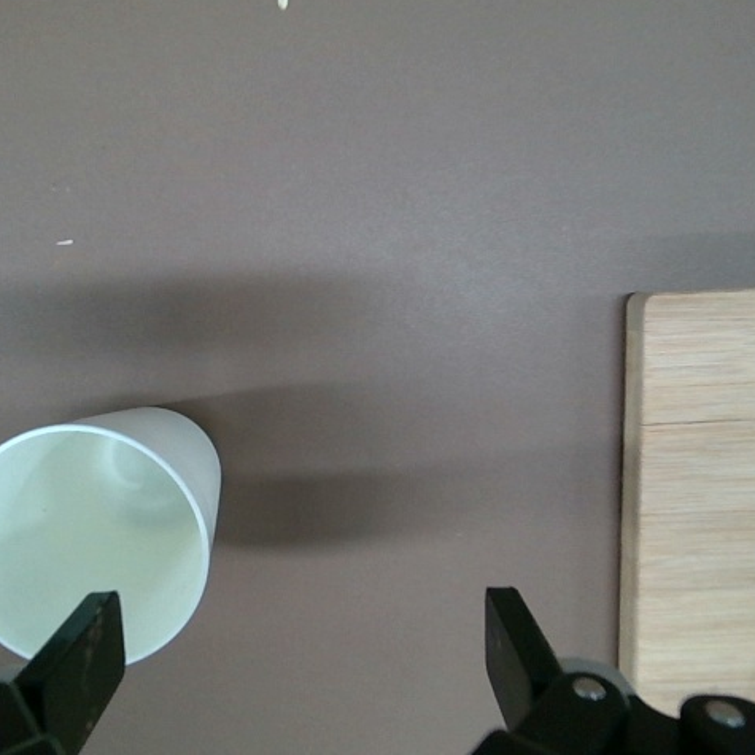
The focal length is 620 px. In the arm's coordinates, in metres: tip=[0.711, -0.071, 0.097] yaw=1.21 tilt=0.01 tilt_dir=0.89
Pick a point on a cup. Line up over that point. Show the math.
Cup: at (83, 507)
Where the gripper would land: (314, 490)
Gap right in the image ≈ -0.090 m
Gap up in the image ≈ -0.001 m
Image right, in the arm's axes = (cos(yaw), sin(yaw)) = (cos(1.21), sin(1.21)) = (0.353, 0.936)
Image up, in the arm's axes = (-sin(yaw), cos(yaw)) = (-0.936, 0.353)
Move = gap right × image right + gap up × image up = -0.090 × (0.353, 0.936) + (-0.001) × (-0.936, 0.353) = (-0.031, -0.085) m
New position = tip + move = (0.711, -0.071) + (-0.031, -0.085) = (0.680, -0.156) m
Length of the move = √((-0.031)² + (-0.085)²) = 0.090 m
Lined up already (within 0.02 m)? 0.090 ≥ 0.02, so no
